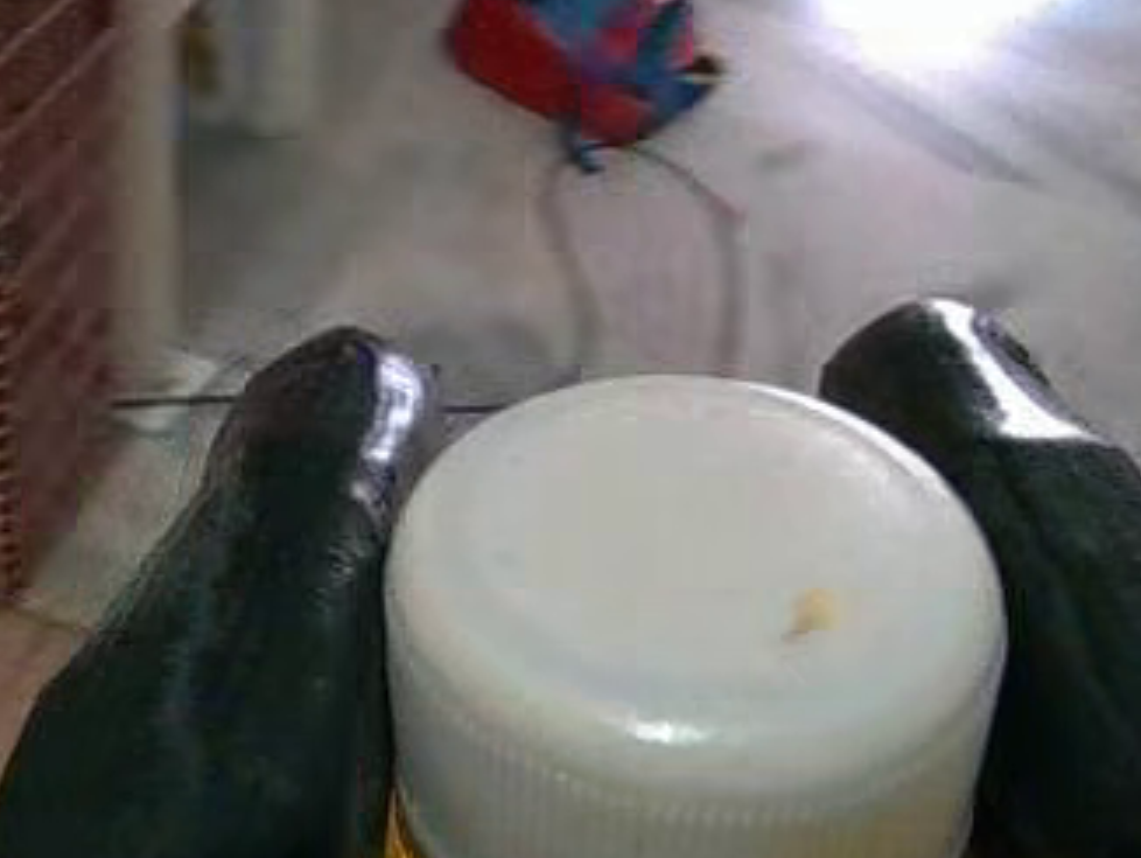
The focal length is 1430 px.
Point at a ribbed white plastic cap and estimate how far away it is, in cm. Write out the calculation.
Pixel: (701, 639)
Edges: (390, 635), (979, 756)
Size in the image = √((979 − 390)² + (756 − 635)²) = 601 px
Real size ≈ 2.6 cm
Depth = focal length × real size ÷ size in the image = 1430 × 2.6 ÷ 601 = 6.2 cm
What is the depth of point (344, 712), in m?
0.063
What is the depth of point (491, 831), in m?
0.060
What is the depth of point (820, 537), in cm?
6.4
